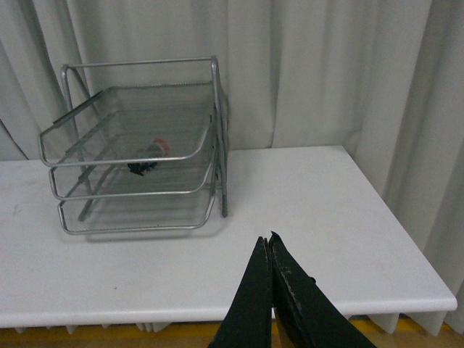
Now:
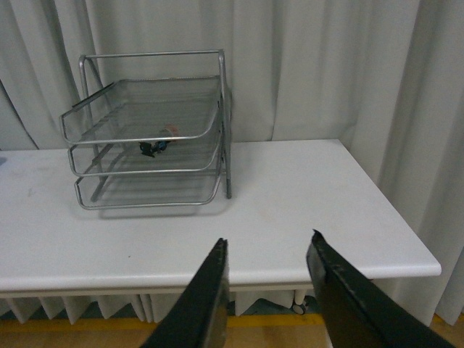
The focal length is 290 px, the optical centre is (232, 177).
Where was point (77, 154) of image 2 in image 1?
[59, 173]
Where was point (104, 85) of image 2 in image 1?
[91, 94]
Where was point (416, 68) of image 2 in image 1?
[427, 70]
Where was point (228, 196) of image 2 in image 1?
[224, 215]
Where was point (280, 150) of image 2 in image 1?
[281, 159]
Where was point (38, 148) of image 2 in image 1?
[27, 158]
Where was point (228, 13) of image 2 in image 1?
[221, 14]
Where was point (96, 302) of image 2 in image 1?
hidden
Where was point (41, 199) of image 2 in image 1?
[26, 218]
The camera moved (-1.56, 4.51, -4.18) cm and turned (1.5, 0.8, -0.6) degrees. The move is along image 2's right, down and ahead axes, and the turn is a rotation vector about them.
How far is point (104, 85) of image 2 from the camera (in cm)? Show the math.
Same point in image 1: (91, 94)
Lens distortion: small
Without the rotation = (91, 94) rotated by (-1.5, -0.8, 0.6) degrees = (88, 100)
Shift in x = 88 - 104 = -16 px
Pixels from centre = 88 - 232 = -144 px
Depth = (focal length * move right - pixels from centre * move ahead) / shift = (290 * (-1.56) - (-144) * (-4.18)) / (-16) = (-452.4 - 601.92) / (-16) = -1054.32 / (-16) = 65.9 cm
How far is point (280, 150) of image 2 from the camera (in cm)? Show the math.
Same point in image 1: (281, 159)
Lens distortion: small
Without the rotation = (281, 159) rotated by (-1.5, -0.8, 0.6) degrees = (277, 167)
Shift in y = 167 - 150 = 17 px
Pixels from centre = 167 - 177 = -10 px
Depth = (focal length * move down - pixels from centre * move ahead) / shift = (290 * 4.51 - (-10) * (-4.18)) / 17 = (1307.9 - 41.8) / 17 = 1266.1 / 17 = 74.5 cm
